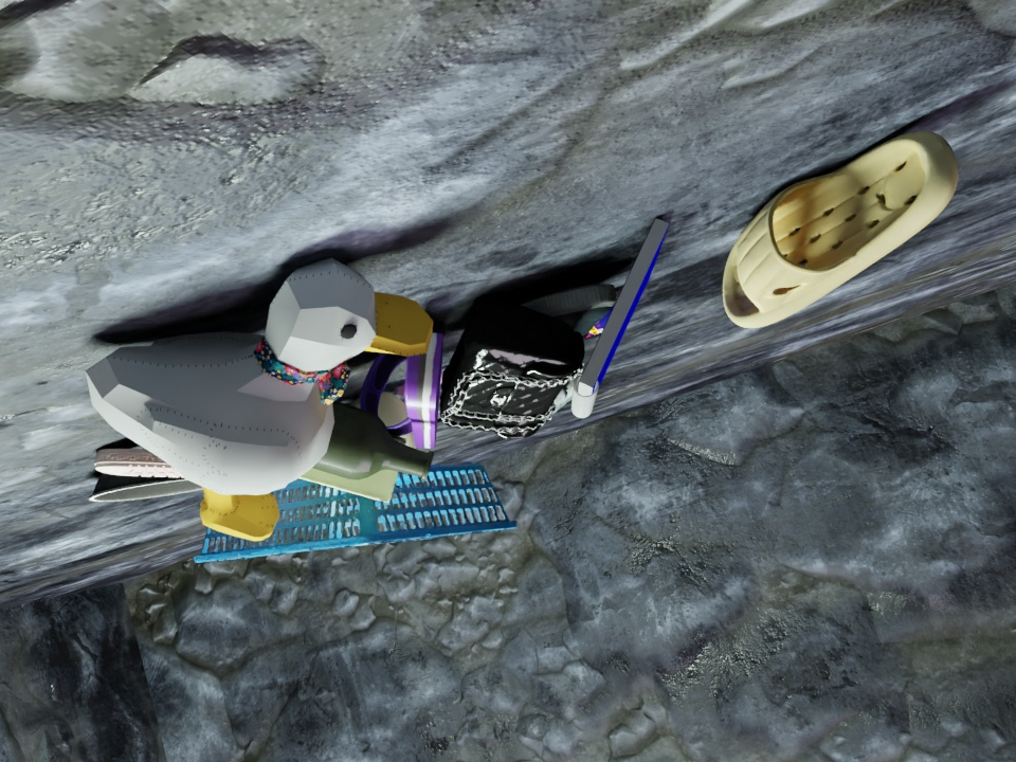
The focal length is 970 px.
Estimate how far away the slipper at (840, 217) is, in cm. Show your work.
Opposite edges: (721, 296), (951, 147)
Real size across the view ≈ 24.9 cm
Size in pixels = √((951 - 721)² + (296 - 147)²) = 274 px
Depth = focal length × real size / size in pixels = 970 × 24.9 / 274 = 88.1 cm
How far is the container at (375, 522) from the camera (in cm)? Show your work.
Opposite edges: (195, 557), (514, 520)
Real size across the view ≈ 40.8 cm
Size in pixels = √((514 - 195)² + (557 - 520)²) = 321 px
Depth = focal length × real size / size in pixels = 970 × 40.8 / 321 = 123.3 cm
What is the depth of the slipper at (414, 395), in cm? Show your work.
Opposite edges: (433, 333), (433, 450)
Real size across the view ≈ 12.4 cm
Size in pixels = 450 - 333 = 117 px
Depth = focal length × real size / size in pixels = 970 × 12.4 / 117 = 102.8 cm
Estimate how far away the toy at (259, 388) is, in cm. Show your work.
Opposite edges: (130, 441), (423, 309)
Real size across the view ≈ 25.2 cm
Size in pixels = √((423 - 130)² + (441 - 309)²) = 321 px
Depth = focal length × real size / size in pixels = 970 × 25.2 / 321 = 76.1 cm
